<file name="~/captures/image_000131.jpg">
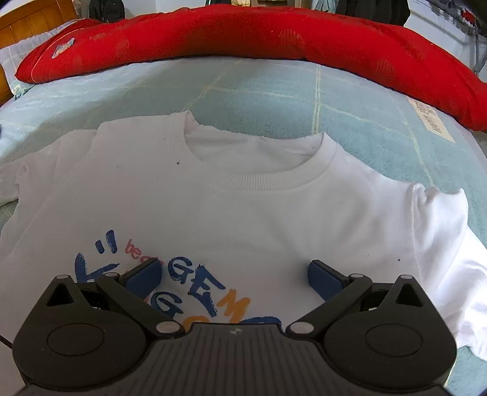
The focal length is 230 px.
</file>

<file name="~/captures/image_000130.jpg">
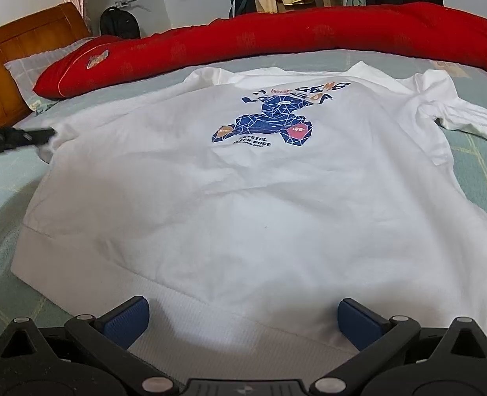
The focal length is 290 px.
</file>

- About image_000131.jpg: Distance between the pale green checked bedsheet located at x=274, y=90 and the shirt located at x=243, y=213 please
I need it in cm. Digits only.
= 21.5
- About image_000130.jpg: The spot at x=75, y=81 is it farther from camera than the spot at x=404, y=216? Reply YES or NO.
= YES.
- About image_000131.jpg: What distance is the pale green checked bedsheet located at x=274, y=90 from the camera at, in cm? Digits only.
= 27.9
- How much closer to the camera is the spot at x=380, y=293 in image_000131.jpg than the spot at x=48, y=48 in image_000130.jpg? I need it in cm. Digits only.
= 111.1
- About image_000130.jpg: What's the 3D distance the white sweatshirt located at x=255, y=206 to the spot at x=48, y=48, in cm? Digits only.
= 169.1
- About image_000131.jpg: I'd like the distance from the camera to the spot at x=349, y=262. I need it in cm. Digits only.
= 12.8
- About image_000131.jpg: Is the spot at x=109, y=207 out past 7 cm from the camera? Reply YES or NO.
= YES.
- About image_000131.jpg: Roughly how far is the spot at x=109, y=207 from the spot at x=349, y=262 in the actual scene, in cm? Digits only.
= 17.7
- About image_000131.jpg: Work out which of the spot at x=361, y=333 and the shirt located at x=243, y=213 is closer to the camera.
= spot at x=361, y=333
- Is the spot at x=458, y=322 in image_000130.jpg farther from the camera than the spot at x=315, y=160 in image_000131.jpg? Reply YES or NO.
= NO.
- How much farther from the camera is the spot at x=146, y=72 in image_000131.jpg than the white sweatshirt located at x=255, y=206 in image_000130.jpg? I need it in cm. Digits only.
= 17.1
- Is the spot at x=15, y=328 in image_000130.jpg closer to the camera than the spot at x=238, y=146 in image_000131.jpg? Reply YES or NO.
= YES.
